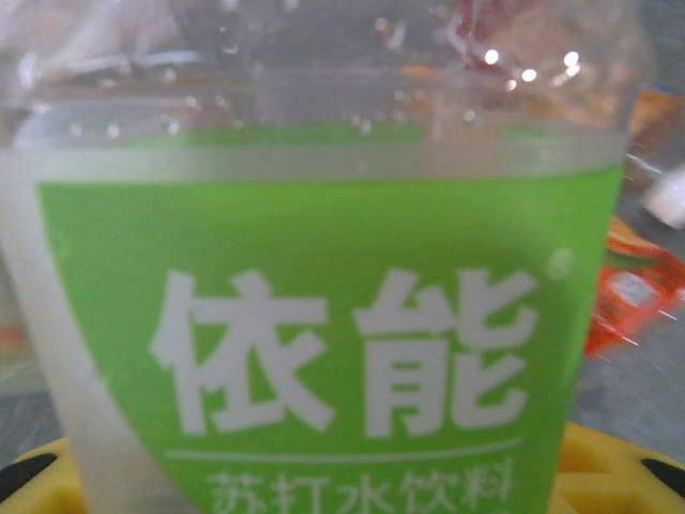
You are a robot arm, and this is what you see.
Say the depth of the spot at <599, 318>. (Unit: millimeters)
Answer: It's about 193 millimeters away.
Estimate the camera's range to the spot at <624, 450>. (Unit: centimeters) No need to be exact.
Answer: The spot at <624, 450> sits about 7 centimeters away.
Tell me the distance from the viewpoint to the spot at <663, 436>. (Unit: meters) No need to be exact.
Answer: I'd estimate 0.22 meters.
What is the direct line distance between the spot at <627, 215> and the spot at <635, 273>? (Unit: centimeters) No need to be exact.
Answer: Straight line: 8 centimeters.
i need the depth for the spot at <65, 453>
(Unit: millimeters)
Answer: 63 millimeters from the camera.
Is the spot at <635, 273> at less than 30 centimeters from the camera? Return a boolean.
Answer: true
